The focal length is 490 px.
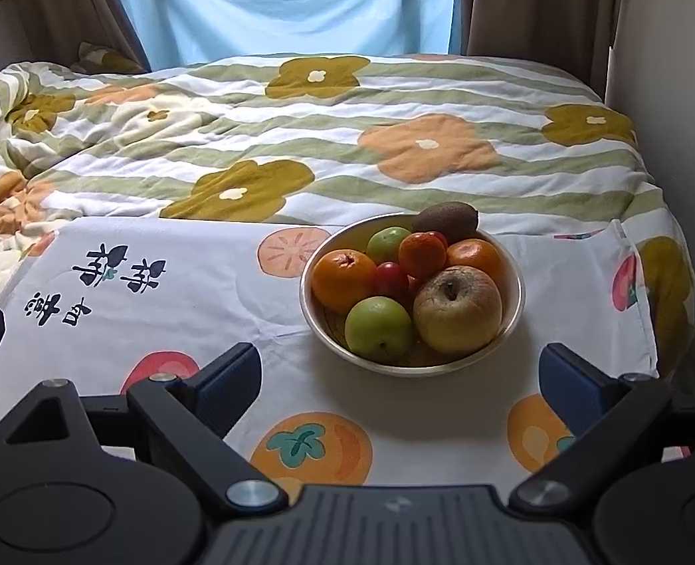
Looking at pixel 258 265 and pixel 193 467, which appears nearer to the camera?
pixel 193 467

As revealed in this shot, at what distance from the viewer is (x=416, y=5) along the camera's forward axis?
151.2 centimetres

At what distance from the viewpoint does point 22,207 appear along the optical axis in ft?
3.23

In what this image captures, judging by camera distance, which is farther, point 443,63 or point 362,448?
point 443,63

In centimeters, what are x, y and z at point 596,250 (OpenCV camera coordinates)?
(26.7, -3.0, 48.5)

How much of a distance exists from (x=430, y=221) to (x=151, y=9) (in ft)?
5.51

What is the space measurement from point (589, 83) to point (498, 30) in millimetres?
351

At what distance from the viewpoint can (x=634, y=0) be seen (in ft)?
3.53

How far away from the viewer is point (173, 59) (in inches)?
67.02

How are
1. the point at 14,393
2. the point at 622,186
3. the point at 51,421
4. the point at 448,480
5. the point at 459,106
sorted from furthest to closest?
the point at 459,106, the point at 622,186, the point at 14,393, the point at 448,480, the point at 51,421

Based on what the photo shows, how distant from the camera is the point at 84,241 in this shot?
1.871 feet

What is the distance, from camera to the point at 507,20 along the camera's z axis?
4.422 ft

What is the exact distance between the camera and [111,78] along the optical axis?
1.41m

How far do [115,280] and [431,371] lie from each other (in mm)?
365

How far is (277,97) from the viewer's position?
1243mm

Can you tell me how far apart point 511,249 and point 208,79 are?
3.811 feet

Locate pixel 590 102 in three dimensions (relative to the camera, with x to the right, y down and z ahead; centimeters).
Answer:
(63.9, -46.9, 113.4)
